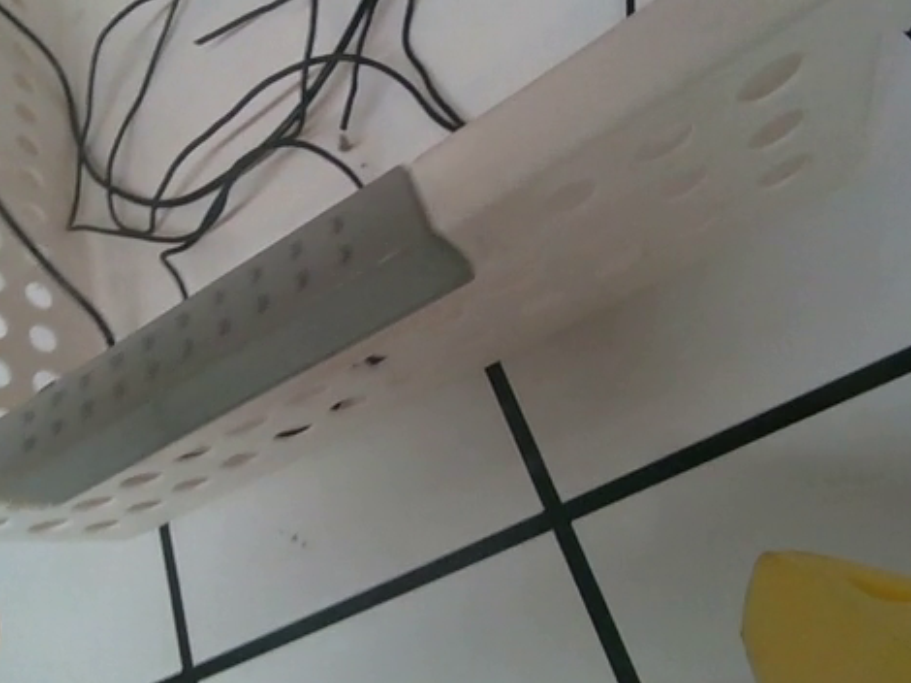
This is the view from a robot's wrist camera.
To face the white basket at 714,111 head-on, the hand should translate 0.040 metres right and 0.054 metres up.
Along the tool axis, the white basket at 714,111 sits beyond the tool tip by 0.021 metres.
